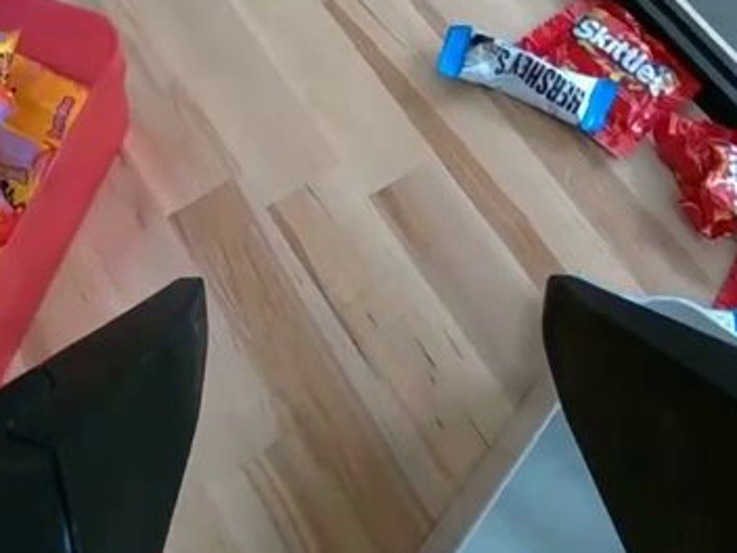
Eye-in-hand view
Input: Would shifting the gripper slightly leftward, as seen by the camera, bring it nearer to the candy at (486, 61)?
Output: No
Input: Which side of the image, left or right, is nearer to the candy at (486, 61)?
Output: Right
